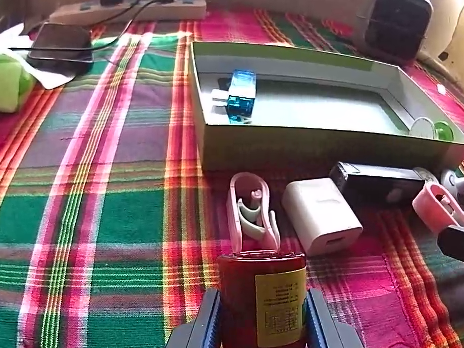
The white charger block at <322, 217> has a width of 3.4 cm.
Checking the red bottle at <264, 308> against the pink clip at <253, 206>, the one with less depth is the red bottle.
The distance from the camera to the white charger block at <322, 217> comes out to 16.3 cm.
